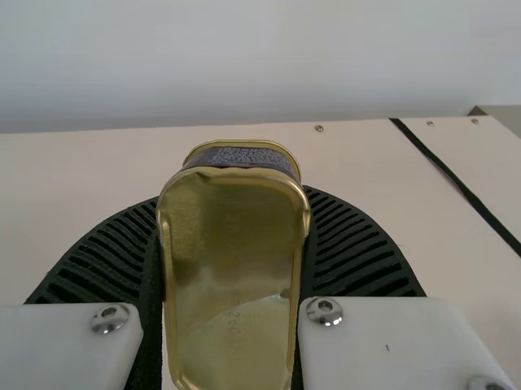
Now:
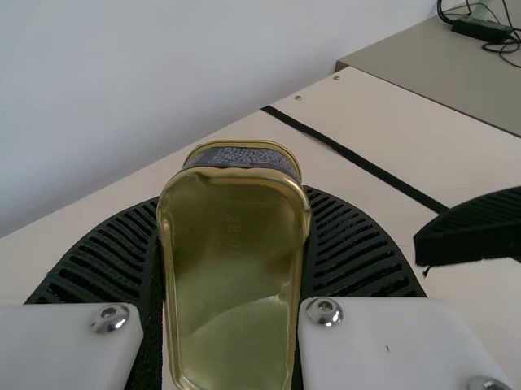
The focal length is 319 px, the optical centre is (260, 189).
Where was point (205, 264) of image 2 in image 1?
moved
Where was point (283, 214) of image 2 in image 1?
moved
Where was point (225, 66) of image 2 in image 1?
[376, 60]
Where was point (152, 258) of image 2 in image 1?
on the gripper
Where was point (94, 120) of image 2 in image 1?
[234, 58]
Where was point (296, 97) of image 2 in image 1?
[428, 123]
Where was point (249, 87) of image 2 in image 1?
[384, 93]
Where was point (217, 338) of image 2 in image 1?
moved
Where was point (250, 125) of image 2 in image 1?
[375, 129]
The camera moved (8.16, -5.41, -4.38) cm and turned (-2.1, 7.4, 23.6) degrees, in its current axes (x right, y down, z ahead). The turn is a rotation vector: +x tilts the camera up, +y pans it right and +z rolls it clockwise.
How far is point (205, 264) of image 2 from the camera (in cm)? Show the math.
Match in image 1: it moved, so can't triangulate
Estimated depth ~ 10.6 cm
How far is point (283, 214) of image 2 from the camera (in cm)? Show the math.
Match in image 1: it moved, so can't triangulate
Estimated depth ~ 10.0 cm
